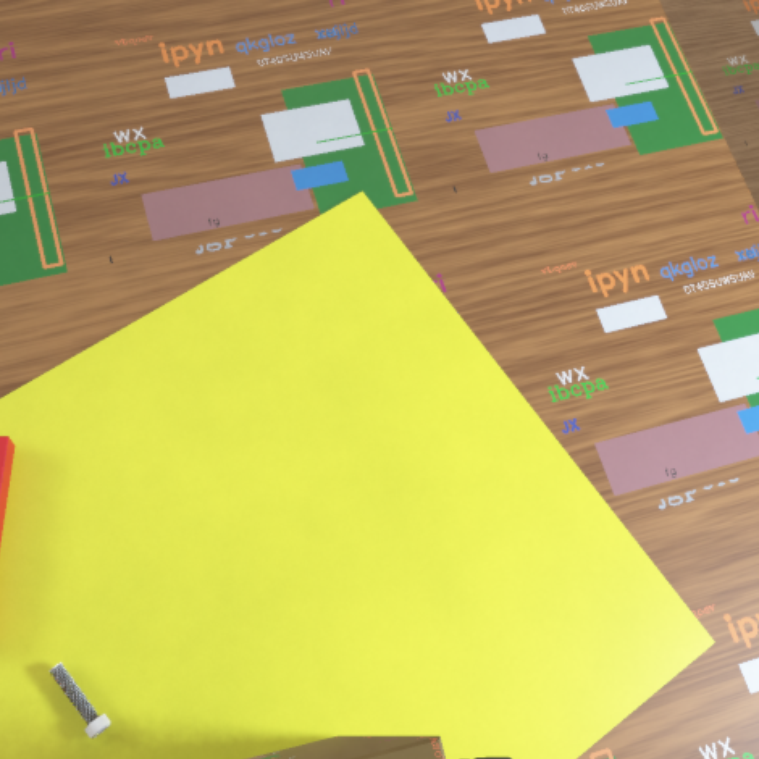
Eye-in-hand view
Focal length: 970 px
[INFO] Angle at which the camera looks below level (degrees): 68
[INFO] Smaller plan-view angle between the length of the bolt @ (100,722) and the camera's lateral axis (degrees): 49
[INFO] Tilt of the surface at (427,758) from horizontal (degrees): 0
